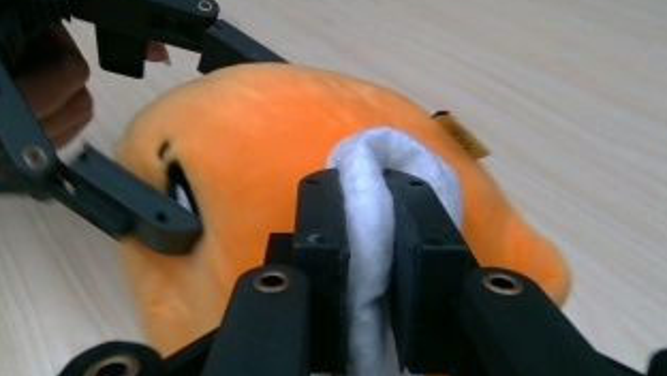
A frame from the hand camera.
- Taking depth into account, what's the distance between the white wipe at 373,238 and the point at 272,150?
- 3.6 cm
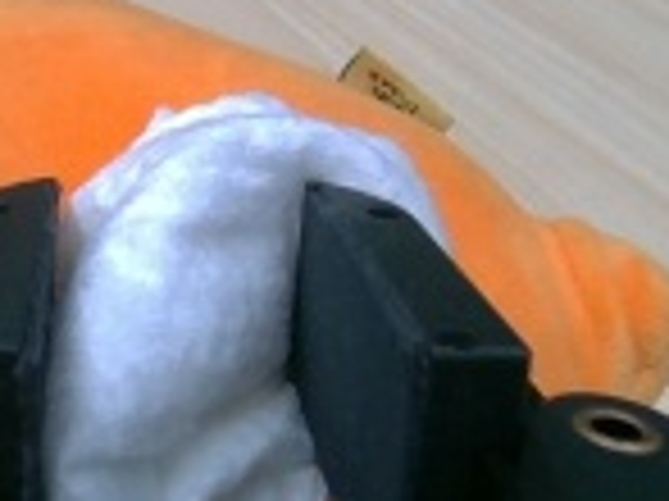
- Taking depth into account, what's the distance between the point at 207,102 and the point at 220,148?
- 1.0 cm
